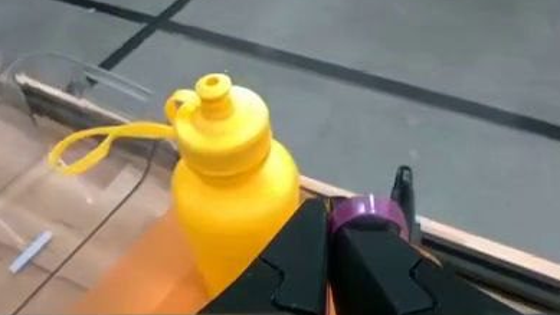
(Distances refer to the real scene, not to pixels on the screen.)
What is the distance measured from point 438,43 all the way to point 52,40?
174.1 centimetres

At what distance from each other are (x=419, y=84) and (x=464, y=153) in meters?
0.376

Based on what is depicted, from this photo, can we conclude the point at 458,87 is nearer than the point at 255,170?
No

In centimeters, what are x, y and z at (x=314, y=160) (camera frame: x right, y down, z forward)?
(12.2, 0.9, 163.2)

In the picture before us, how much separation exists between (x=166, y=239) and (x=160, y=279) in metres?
0.036

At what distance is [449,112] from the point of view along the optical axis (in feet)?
5.705

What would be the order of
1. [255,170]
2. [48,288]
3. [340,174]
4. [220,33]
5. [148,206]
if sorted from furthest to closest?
1. [220,33]
2. [340,174]
3. [148,206]
4. [48,288]
5. [255,170]

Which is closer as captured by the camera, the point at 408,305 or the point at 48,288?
the point at 408,305

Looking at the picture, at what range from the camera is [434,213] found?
1.462 meters

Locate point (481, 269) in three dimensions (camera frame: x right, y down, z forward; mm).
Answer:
(150, 84, 346)

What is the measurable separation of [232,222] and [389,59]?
183.9 centimetres

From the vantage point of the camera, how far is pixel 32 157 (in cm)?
46.4

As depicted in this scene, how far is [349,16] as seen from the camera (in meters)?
2.178

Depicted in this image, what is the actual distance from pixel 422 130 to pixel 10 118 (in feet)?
4.725

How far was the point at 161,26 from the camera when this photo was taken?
2186 millimetres

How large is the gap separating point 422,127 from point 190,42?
1.085 metres

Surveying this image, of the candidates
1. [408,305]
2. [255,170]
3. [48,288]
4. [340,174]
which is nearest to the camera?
[408,305]

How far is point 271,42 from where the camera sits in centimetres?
207.3

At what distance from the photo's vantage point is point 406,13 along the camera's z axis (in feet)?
7.120

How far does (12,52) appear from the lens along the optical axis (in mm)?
2106

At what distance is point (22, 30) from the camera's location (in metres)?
2.215

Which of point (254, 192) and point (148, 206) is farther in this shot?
point (148, 206)

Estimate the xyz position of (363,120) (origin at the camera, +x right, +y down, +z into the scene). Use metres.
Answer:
(0.313, -0.141, 1.744)
